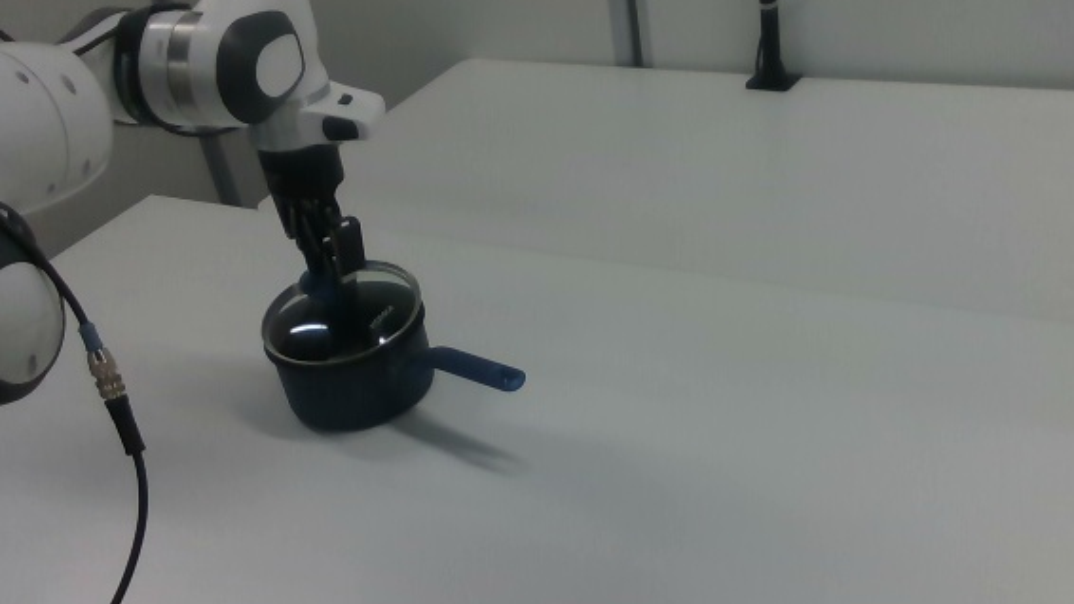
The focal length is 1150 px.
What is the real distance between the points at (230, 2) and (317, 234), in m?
0.256
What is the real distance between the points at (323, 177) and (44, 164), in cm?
39.6
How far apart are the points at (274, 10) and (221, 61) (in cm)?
8.8
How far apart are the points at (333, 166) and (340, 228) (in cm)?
6.3
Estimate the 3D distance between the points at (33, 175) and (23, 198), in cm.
1.6
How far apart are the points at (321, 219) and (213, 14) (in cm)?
23.5
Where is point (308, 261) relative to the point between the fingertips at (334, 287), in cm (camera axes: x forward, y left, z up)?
0.1, 2.8, 2.8
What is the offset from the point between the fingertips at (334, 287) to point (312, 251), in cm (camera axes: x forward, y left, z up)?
-0.1, 2.4, 3.8
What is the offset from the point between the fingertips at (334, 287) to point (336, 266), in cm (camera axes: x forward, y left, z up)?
-6.7, -1.8, 1.9
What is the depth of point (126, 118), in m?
0.993
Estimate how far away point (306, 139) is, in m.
1.076
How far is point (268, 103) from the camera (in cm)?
98.0
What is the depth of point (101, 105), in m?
0.777
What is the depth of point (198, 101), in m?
0.956
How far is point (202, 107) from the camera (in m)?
0.960
